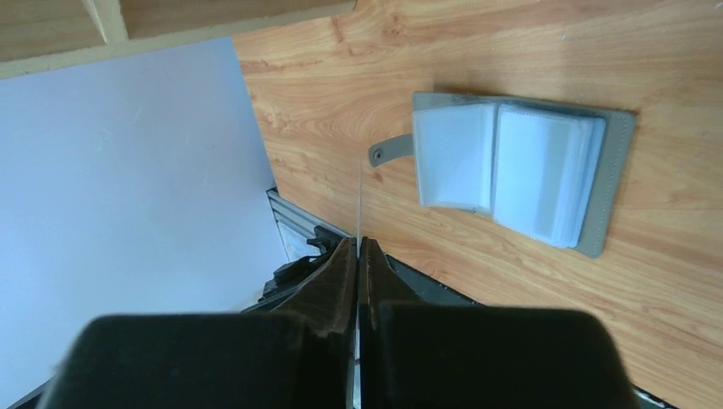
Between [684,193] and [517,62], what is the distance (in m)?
0.124

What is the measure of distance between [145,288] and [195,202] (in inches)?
7.27

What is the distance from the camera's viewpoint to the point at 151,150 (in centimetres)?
62.8

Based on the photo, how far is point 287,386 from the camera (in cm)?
3.3

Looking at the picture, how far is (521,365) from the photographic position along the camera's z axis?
31mm

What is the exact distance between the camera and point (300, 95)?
1.670 feet

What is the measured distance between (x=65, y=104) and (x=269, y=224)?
0.411 m

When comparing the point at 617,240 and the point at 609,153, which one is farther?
the point at 617,240

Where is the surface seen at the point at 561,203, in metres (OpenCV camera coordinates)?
(0.135, -0.001, 0.247)

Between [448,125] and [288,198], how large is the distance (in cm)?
49.1

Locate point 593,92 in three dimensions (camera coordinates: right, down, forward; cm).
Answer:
(13.9, -6.7, 21.8)

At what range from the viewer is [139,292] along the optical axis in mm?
678

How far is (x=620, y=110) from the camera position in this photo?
210mm

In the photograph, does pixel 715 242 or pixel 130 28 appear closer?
pixel 715 242

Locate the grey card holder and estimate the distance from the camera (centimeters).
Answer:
(610, 182), 22.6 centimeters

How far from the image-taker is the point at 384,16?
0.324 m

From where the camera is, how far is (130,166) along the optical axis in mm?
616

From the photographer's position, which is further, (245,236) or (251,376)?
(245,236)
